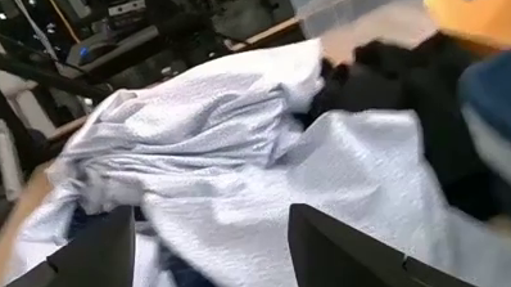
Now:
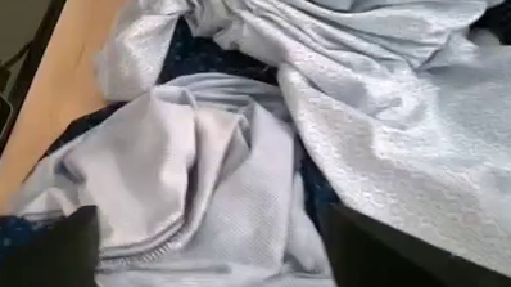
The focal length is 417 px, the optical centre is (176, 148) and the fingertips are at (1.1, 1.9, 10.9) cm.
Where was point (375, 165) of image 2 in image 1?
[227, 233]
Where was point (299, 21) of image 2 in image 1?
[152, 160]
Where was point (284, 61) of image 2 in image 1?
[143, 191]
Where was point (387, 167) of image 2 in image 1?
[236, 230]
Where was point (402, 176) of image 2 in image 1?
[254, 233]
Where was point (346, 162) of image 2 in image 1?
[205, 244]
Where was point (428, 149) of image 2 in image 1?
[271, 205]
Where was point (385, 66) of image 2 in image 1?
[235, 170]
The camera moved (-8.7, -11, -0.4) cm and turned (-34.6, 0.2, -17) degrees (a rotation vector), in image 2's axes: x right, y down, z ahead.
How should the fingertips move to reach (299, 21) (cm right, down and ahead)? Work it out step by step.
Same point in image 1: (152, 160)
Lens distortion: small
Corrected for the turn = (152, 160) rotated by (34.6, -0.2, 17) degrees = (186, -128)
Disparity in y = -128 - 21 = -149 px
Pixels from centre = -128 - 148 = -276 px
Depth = (focal length * move down - pixels from centre * move ahead) / disparity = (417 * (-11) - (-276) * (-0.4)) / (-149) = (-4587 - 110.4) / (-149) = -4697.4 / (-149) = 31.5 cm
Right of the camera = (x - centre x) * depth / focal length = (299 - 176) * 31.5 / 417 = 9.3 cm
Down from the camera = (y - centre y) * depth / focal length = (21 - 148) * 31.5 / 417 = -9.6 cm
From the fingertips = (right, down, depth) - fingertips = (9.3, -9.6, 31.5) - (1.1, 1.9, 10.9) = (8.2, -11.5, 20.6) cm
Would the fingertips close on that exact spot? no
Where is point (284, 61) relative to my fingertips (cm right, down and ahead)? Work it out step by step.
Same point in image 1: (143, 191)
Lens distortion: small
Corrected for the turn = (143, 191) rotated by (34.6, -0.2, 17) degrees = (166, -91)
Disparity in y = -91 - 61 = -152 px
Pixels from centre = -91 - 148 = -239 px
Depth = (focal length * move down - pixels from centre * move ahead) / disparity = (417 * (-11) - (-239) * (-0.4)) / (-152) = (-4587 - 95.6) / (-152) = -4682.6 / (-152) = 30.8 cm
Right of the camera = (x - centre x) * depth / focal length = (284 - 176) * 30.8 / 417 = 8.0 cm
Down from the camera = (y - centre y) * depth / focal length = (61 - 148) * 30.8 / 417 = -6.4 cm
From the fingertips = (right, down, depth) - fingertips = (8.0, -6.4, 30.8) - (1.1, 1.9, 10.9) = (6.9, -8.3, 19.9) cm
Would the fingertips close on that exact spot? no
